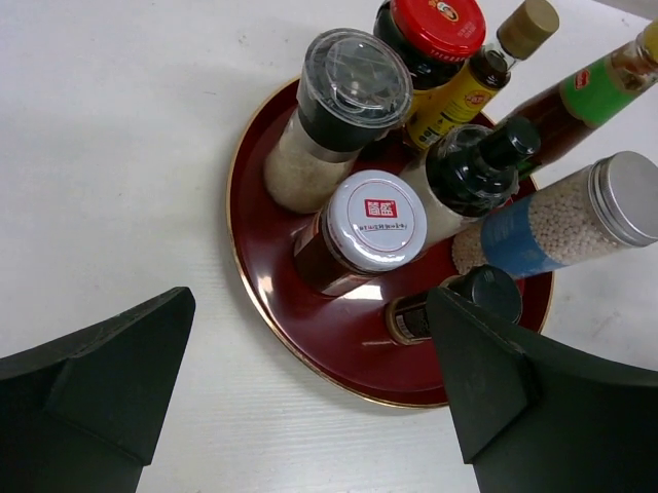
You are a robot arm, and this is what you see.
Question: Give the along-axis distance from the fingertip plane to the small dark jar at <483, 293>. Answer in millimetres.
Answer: about 46 millimetres

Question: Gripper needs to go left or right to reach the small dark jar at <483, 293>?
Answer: right

